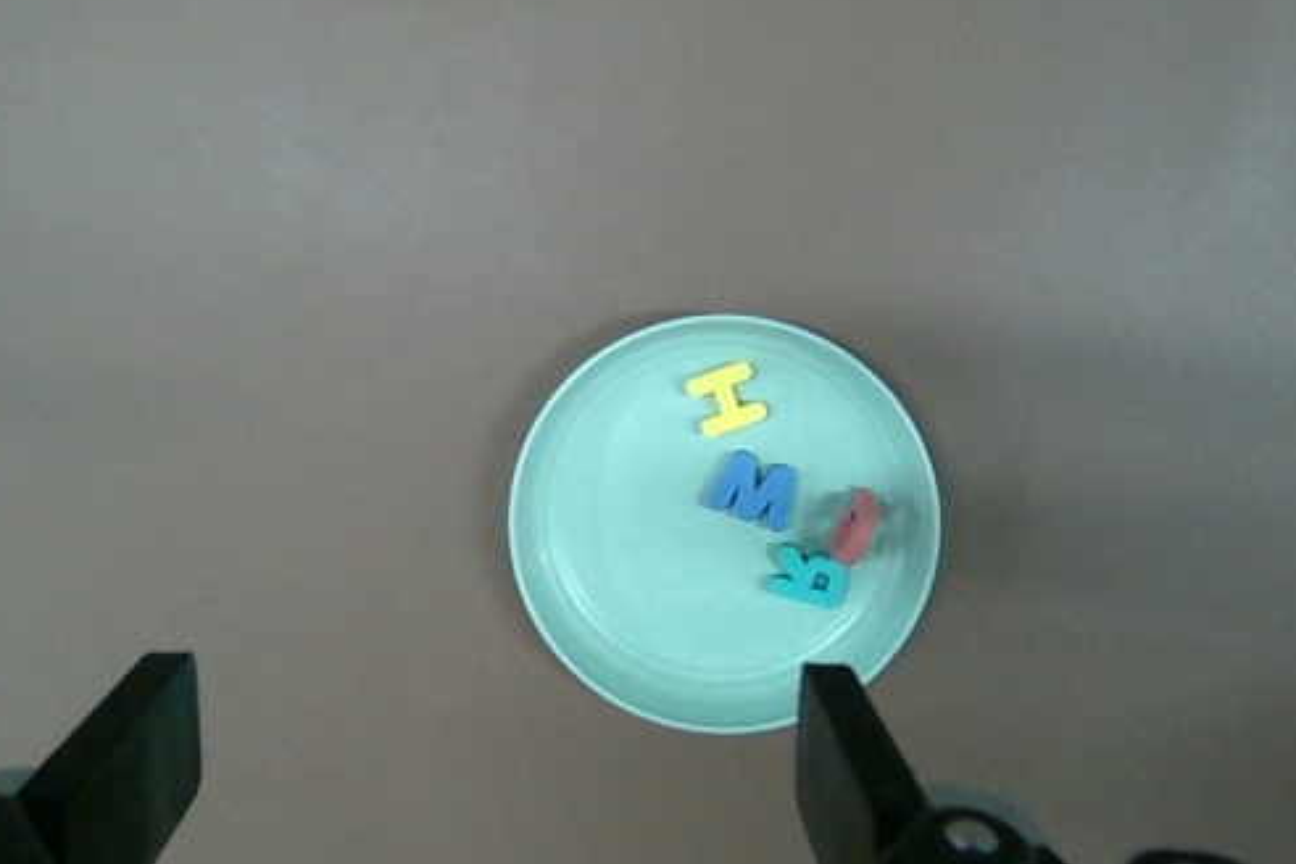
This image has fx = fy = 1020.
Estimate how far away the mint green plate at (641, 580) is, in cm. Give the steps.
Real size ~ 20.0 cm
Edge pixels: (537, 623), (909, 419)
Size in the image = sqrt((909 - 537)**2 + (623 - 419)**2) = 424 px
Depth = focal length * real size / size in the image = 1020 * 20.0 / 424 = 48.1 cm
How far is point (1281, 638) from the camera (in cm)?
48.5
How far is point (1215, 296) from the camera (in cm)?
47.7
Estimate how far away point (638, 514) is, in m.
0.503
